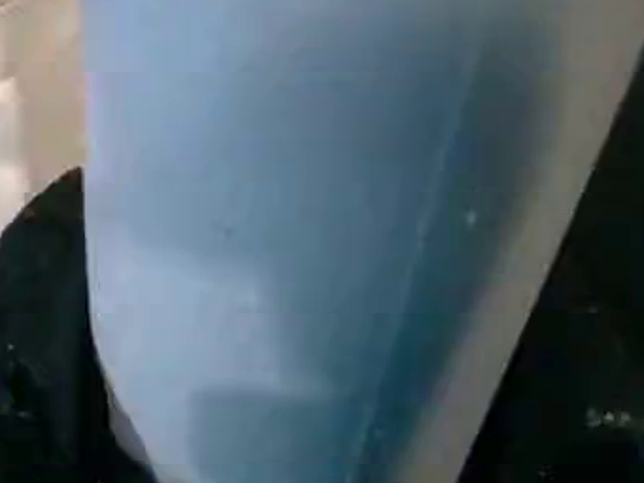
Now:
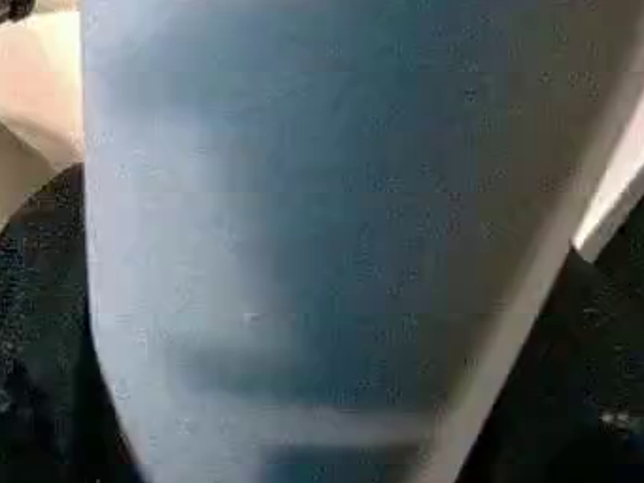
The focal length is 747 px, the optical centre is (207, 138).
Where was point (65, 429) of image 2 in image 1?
on the gripper
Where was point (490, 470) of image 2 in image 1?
on the gripper
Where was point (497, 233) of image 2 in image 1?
on the gripper
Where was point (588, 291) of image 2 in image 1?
on the gripper
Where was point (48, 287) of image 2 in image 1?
on the gripper
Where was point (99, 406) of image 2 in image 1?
on the gripper
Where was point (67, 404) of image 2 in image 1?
on the gripper
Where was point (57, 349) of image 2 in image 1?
on the gripper
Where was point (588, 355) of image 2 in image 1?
on the gripper
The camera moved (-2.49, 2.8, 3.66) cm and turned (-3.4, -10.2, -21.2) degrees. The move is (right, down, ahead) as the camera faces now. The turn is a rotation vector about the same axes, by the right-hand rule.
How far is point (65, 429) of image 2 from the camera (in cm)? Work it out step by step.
Match in image 1: it moves with the camera, so can't triangulate
Depth by eye: about 6.6 cm
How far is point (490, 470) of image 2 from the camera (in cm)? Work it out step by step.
Match in image 1: it moves with the camera, so can't triangulate
Depth by eye: about 6.9 cm
